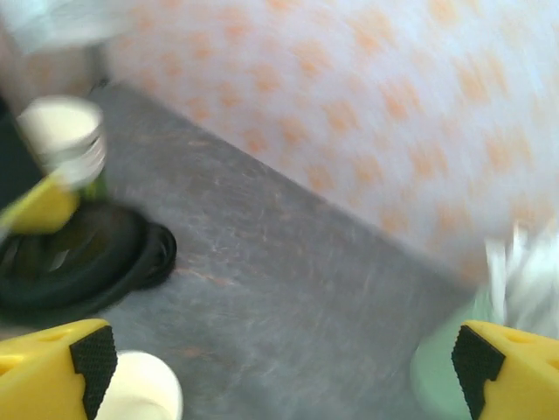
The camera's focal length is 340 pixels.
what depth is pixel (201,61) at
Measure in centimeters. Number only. 60.8
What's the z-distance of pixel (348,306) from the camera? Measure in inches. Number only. 18.7
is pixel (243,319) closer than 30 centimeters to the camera nope
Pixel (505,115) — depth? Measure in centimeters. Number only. 39.6
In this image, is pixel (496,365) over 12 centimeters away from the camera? nope
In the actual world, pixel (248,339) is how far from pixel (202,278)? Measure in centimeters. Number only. 10.5
